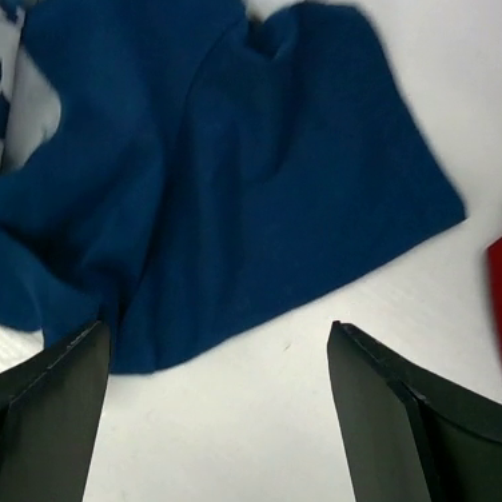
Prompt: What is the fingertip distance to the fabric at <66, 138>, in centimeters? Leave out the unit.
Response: 18.8

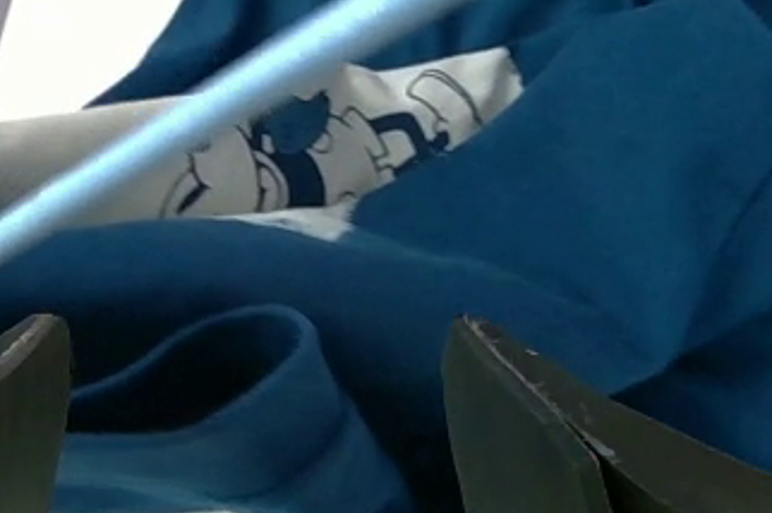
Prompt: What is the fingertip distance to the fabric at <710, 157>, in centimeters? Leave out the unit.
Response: 14.8

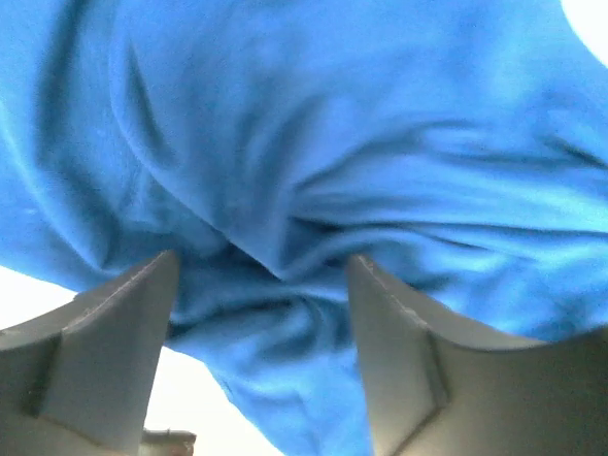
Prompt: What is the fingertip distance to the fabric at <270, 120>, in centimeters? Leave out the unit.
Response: 6.1

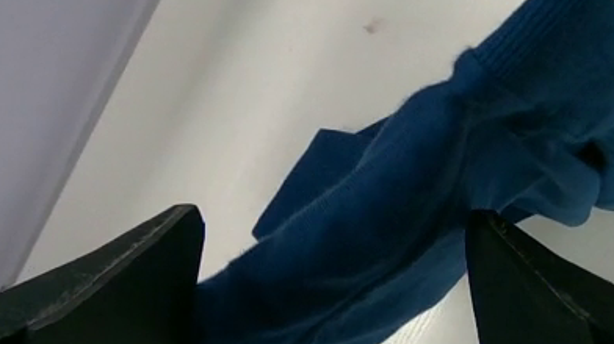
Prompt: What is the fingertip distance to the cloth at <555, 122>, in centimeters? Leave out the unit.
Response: 6.0

